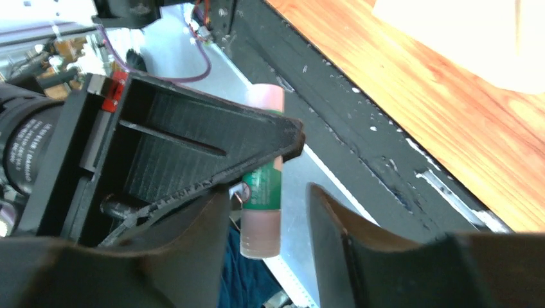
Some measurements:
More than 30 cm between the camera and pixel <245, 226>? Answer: no
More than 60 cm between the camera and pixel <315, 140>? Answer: no
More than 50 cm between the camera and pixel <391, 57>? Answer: no
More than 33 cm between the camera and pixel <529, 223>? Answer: no
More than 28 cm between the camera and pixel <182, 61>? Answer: yes
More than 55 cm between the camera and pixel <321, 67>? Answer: no
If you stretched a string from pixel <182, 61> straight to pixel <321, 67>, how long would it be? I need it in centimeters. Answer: 37.6 cm
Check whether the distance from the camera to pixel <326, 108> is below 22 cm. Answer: no
